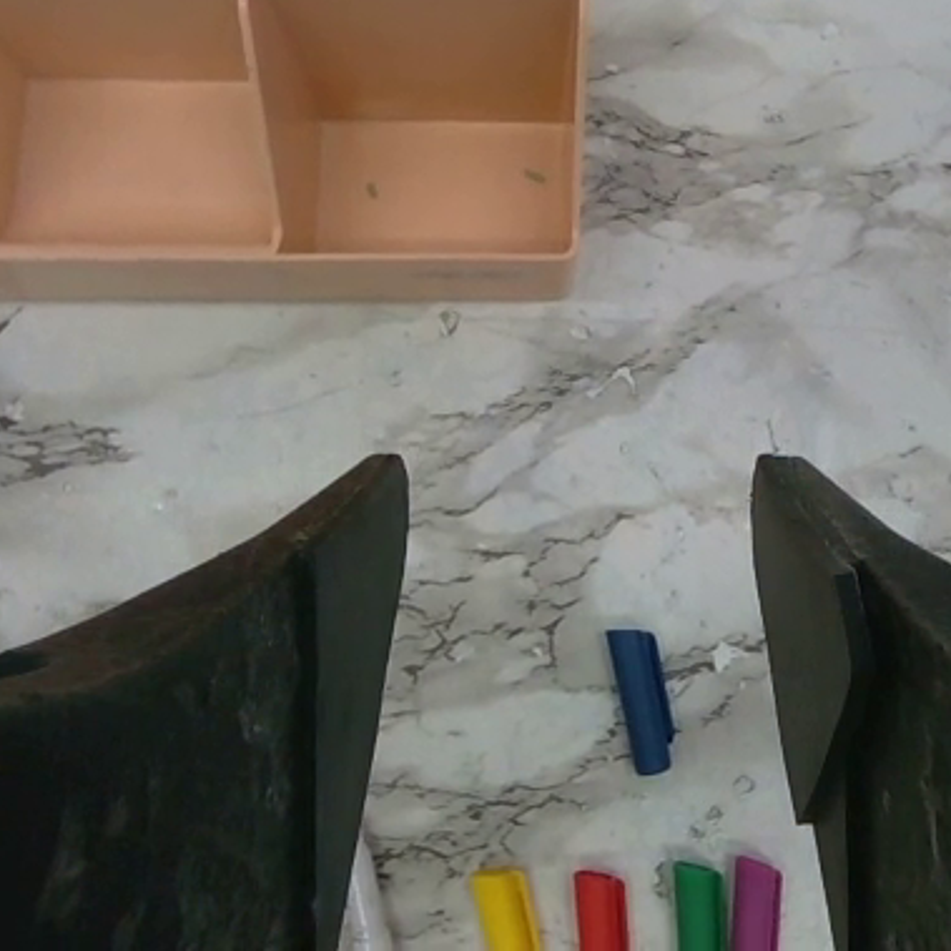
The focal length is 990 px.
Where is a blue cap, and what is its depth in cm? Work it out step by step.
Location: (638, 673)
Opposite edges: (629, 631), (660, 771)
Size in the image = sqrt((660 - 629)**2 + (771 - 631)**2) = 143 px
Real size ~ 4.0 cm
Depth = focal length * real size / size in the image = 990 * 4.0 / 143 = 27.7 cm
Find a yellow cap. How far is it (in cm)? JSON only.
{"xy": [505, 902], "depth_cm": 27.1}
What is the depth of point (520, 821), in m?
0.282
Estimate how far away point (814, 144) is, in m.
0.339
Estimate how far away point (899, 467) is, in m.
0.316
